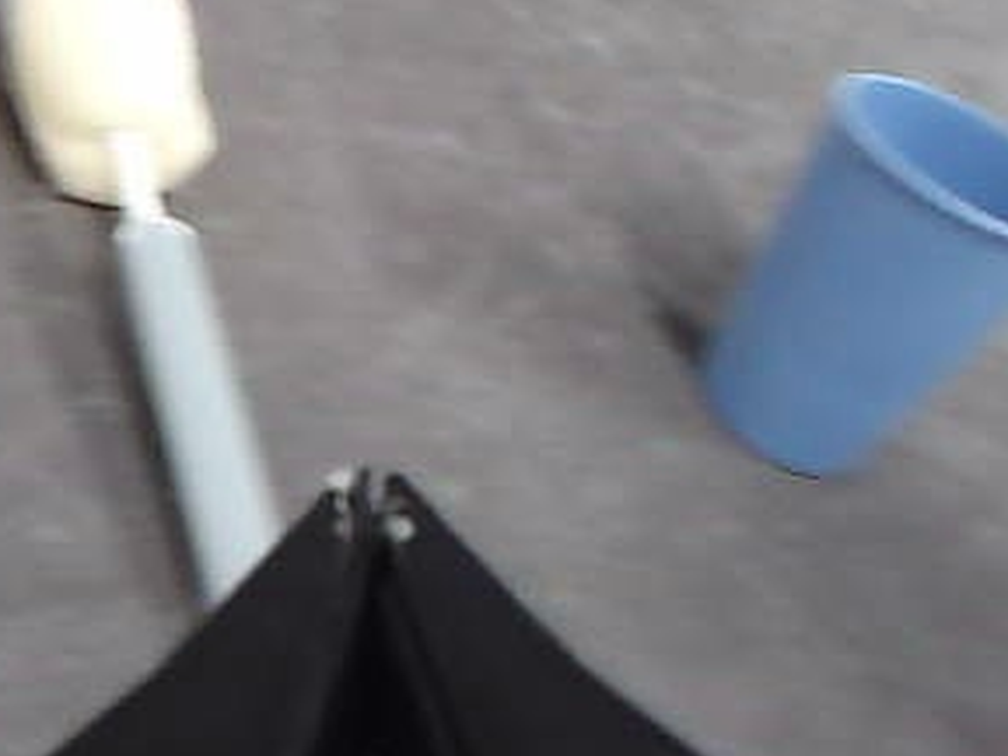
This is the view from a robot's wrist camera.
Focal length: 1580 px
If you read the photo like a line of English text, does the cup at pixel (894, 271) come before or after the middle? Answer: After
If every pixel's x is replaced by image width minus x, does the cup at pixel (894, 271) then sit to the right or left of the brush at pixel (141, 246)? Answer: Left
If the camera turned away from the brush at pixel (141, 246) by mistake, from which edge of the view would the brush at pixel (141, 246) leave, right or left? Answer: Left
